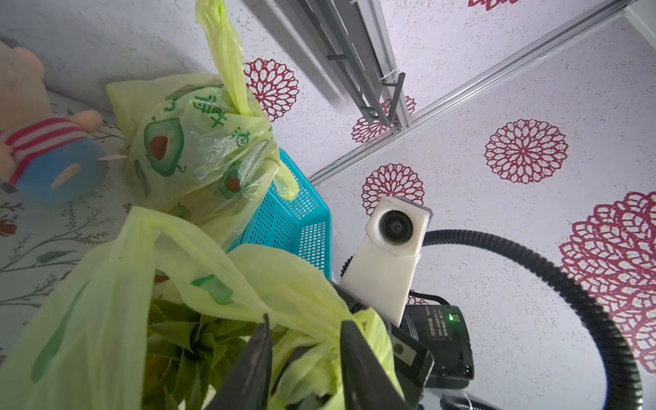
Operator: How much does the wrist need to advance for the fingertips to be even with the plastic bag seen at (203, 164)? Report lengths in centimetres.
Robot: 17.9 cm
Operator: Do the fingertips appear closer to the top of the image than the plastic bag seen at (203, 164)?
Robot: no
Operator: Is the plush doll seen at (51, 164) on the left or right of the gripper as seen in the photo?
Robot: left
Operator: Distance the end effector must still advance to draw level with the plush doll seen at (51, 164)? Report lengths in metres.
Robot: 0.154 m
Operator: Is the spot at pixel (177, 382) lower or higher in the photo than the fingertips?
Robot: lower
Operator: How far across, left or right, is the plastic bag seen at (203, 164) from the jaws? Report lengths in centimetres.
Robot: left 11.8 cm
